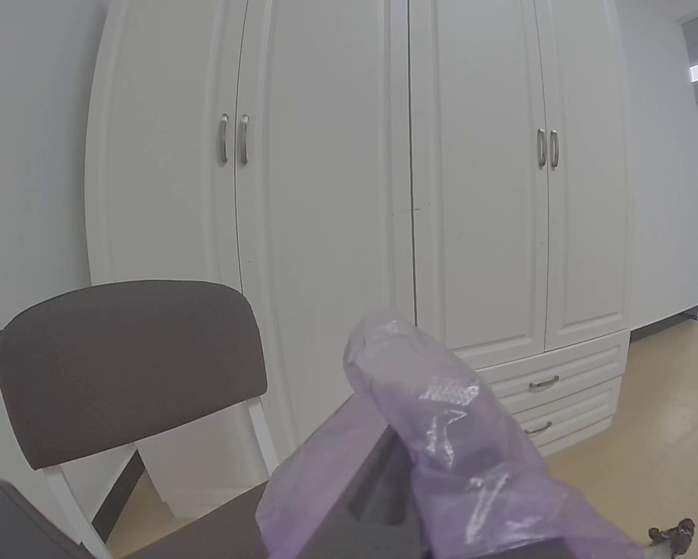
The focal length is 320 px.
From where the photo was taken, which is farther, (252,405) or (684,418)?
(684,418)

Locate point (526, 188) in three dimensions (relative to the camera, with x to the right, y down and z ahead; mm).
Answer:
(462, -237, 723)

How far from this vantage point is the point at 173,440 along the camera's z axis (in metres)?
0.80

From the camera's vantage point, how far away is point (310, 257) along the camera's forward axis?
0.73m

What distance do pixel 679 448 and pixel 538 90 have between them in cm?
135.7

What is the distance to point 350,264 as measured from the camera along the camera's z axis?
29.00 inches

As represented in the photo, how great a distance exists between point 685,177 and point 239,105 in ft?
8.60

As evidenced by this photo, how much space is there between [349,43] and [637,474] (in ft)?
5.07

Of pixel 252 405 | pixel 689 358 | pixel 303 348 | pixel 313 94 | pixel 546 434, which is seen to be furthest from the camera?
pixel 689 358

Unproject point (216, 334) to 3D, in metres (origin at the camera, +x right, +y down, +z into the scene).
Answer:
(-0.203, 0.085, 0.483)

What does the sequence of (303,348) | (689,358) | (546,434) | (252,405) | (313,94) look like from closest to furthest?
1. (252,405)
2. (313,94)
3. (303,348)
4. (546,434)
5. (689,358)

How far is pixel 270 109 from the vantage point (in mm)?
654

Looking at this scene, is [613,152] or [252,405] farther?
[613,152]

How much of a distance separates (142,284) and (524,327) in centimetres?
87.6

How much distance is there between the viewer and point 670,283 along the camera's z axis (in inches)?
57.04

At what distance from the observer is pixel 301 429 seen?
0.81 meters

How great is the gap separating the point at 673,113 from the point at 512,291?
6.789 ft

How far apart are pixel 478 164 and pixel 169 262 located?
770mm

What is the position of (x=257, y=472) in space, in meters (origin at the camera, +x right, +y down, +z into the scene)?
(-0.276, 0.534, 0.837)

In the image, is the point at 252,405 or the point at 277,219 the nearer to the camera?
the point at 252,405

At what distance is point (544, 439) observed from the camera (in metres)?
0.89

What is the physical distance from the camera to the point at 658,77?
3.760ft

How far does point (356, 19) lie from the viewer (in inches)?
24.22
